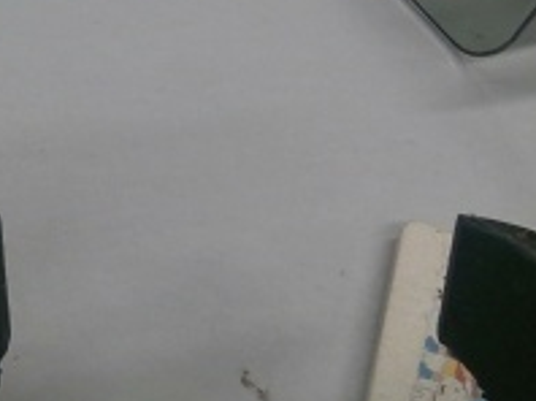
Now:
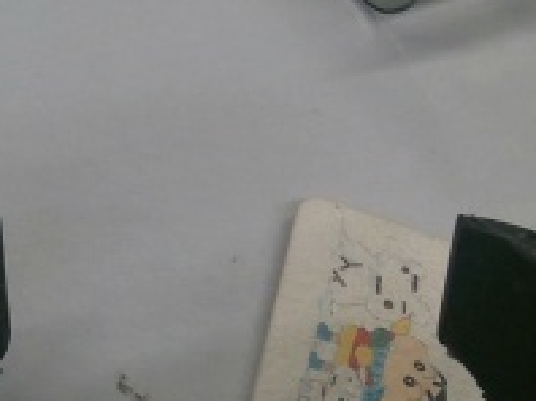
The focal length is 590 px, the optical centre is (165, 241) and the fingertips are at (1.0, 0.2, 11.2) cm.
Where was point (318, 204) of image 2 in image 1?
[421, 228]
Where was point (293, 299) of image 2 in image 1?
[402, 312]
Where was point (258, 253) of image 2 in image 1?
[365, 269]
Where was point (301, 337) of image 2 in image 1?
[411, 347]
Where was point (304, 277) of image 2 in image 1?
[412, 293]
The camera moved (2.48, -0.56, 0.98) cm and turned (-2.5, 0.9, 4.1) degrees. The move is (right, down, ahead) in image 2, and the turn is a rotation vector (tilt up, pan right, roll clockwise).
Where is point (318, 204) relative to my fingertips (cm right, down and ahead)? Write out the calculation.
Same point in image 1: (421, 228)
Lens distortion: small
With the camera's turn undone = (421, 228) rotated by (2.5, -0.9, -4.1) degrees = (408, 185)
Shift in x = 408 - 318 = 90 px
Pixels from centre = 408 - 165 = 243 px
Depth = (focal length × move right - pixels from centre × move ahead) / shift = (590 × 2.48 - 243 × 0.98) / 90 = (1463.2 - 238.14) / 90 = 1225.06 / 90 = 13.6 cm
Right of the camera = (x - centre x) × depth / focal length = (318 - 165) × 13.6 / 590 = 3.5 cm
Down from the camera = (y - centre y) × depth / focal length = (204 - 241) × 13.6 / 590 = -0.9 cm
Offset = (right, down, depth) - fingertips = (3.5, -0.9, 13.6) - (1.0, 0.2, 11.2) = (2.5, -1.1, 2.4) cm
Is that point where the fingertips would close? no
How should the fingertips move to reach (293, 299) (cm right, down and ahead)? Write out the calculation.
Same point in image 1: (402, 312)
Lens distortion: small
With the camera's turn undone = (402, 312) rotated by (2.5, -0.9, -4.1) degrees = (394, 269)
Shift in x = 394 - 293 = 101 px
Pixels from centre = 394 - 165 = 229 px
Depth = (focal length × move right - pixels from centre × move ahead) / shift = (590 × 2.48 - 229 × 0.98) / 101 = (1463.2 - 224.42) / 101 = 1238.78 / 101 = 12.3 cm
Right of the camera = (x - centre x) × depth / focal length = (293 - 165) × 12.3 / 590 = 2.7 cm
Down from the camera = (y - centre y) × depth / focal length = (299 - 241) × 12.3 / 590 = 1.2 cm
Offset = (right, down, depth) - fingertips = (2.7, 1.2, 12.3) - (1.0, 0.2, 11.2) = (1.7, 1.0, 1.1) cm
Is that point where the fingertips would close? maybe
